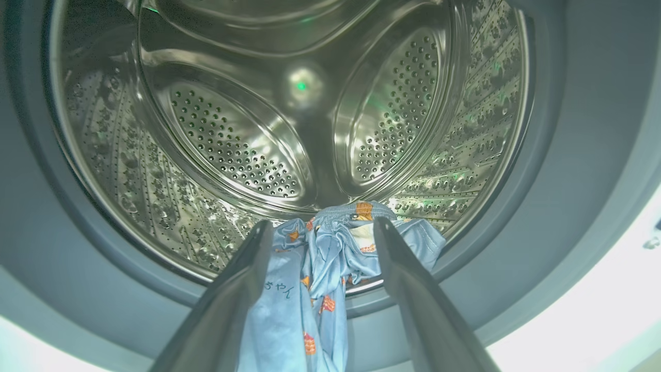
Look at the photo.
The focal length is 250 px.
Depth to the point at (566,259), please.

11.4 cm

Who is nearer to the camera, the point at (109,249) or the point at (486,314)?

the point at (486,314)

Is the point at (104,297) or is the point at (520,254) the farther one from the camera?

the point at (104,297)

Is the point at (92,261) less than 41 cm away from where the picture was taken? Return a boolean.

true

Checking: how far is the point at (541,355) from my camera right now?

16.0 cm

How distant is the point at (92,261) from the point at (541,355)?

32.1 cm

